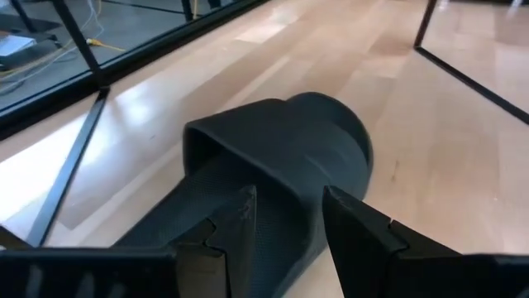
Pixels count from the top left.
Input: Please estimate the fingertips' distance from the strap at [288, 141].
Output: 4.1 cm.
